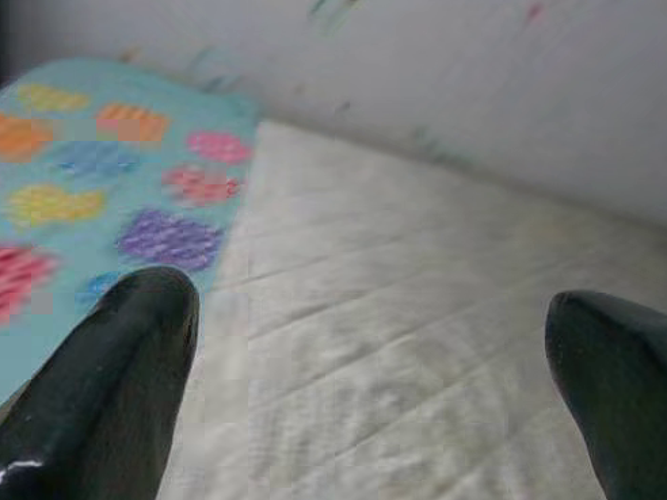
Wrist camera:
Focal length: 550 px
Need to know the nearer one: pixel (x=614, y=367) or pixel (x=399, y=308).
Pixel (x=614, y=367).
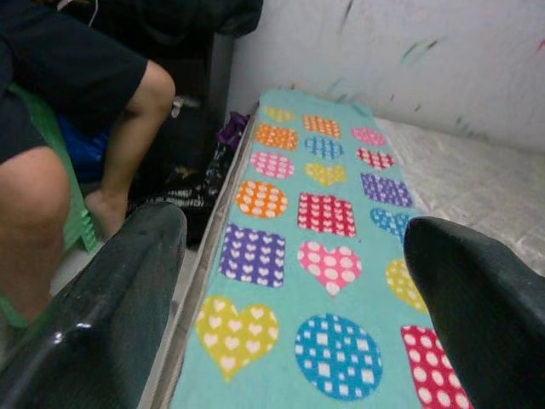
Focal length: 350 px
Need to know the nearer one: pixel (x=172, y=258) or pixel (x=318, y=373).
Pixel (x=172, y=258).
